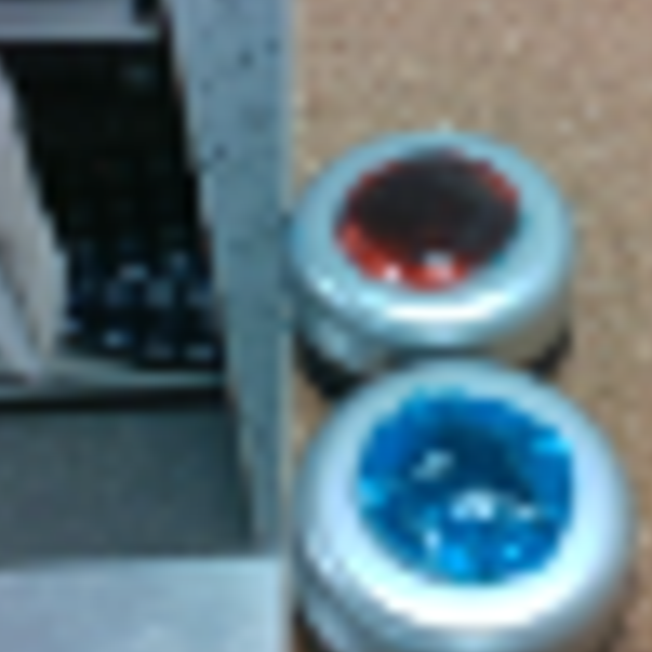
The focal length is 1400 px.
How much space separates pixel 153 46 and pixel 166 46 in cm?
1.6

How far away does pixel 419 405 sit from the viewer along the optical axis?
28.2 cm

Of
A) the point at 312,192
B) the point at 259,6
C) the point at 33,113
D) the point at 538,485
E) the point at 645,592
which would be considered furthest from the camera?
the point at 33,113

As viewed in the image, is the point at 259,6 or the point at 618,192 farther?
the point at 259,6

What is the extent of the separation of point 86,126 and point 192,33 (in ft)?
2.131

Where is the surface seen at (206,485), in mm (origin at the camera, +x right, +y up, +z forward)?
(-156, -209, 1856)

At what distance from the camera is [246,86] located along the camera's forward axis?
1.235 meters

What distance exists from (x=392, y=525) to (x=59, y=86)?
158.7 cm

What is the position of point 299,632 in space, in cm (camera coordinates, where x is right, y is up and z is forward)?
(-0.5, -6.4, 29.5)

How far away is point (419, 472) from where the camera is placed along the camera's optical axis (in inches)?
10.74

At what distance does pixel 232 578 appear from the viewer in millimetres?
797

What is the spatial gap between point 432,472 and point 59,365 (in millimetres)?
1705

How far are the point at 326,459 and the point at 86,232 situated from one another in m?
1.730

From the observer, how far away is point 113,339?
189.3 centimetres

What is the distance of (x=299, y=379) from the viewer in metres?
0.340

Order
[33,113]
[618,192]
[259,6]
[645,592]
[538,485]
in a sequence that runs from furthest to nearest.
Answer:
1. [33,113]
2. [259,6]
3. [618,192]
4. [645,592]
5. [538,485]

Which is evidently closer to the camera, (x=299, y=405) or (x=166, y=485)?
(x=299, y=405)

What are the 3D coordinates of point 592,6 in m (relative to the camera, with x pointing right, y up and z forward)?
(0.083, 0.100, 0.433)

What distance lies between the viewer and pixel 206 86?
124.4 centimetres

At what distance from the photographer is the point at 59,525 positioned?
184.1cm

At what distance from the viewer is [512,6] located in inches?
17.11

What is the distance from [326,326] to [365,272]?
0.63 inches

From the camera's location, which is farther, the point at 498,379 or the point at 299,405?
the point at 299,405
